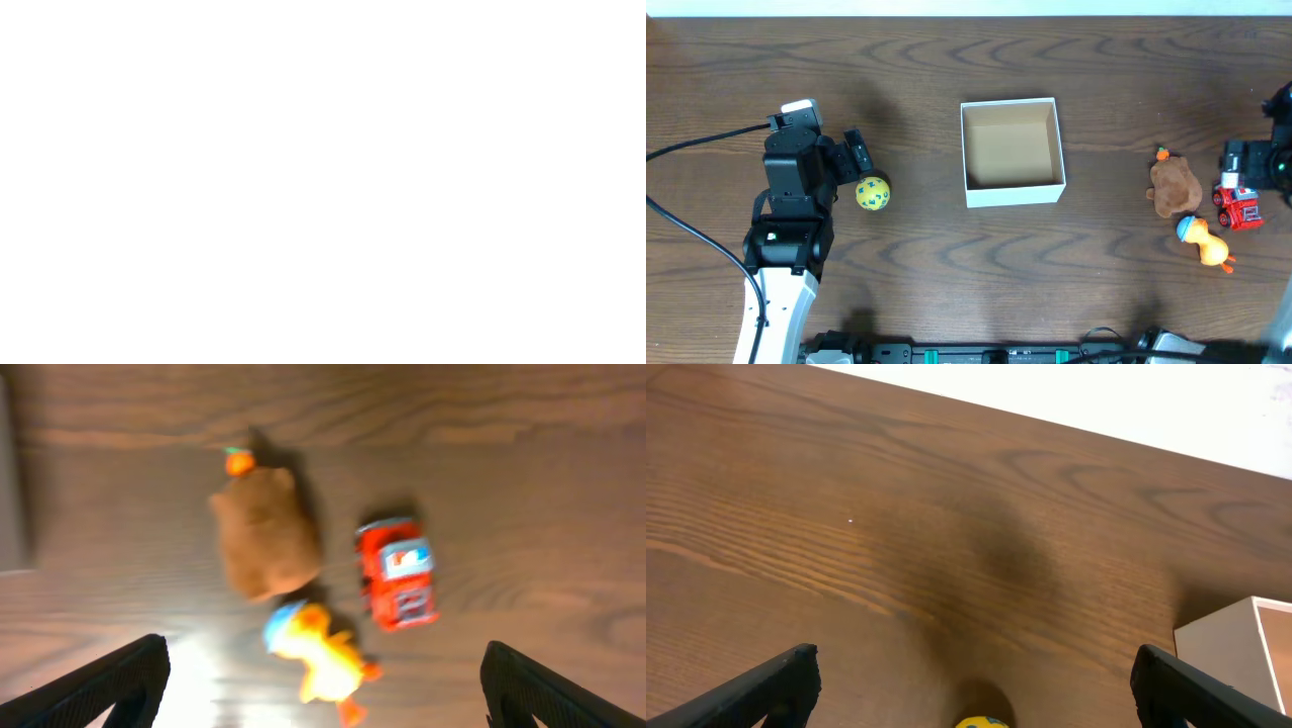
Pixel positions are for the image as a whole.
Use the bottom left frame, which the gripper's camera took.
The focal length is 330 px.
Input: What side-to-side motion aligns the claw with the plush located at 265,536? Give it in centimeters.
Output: From here, 4.5cm left.
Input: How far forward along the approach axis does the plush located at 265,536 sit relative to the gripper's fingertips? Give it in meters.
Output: The plush located at 265,536: 0.170m.
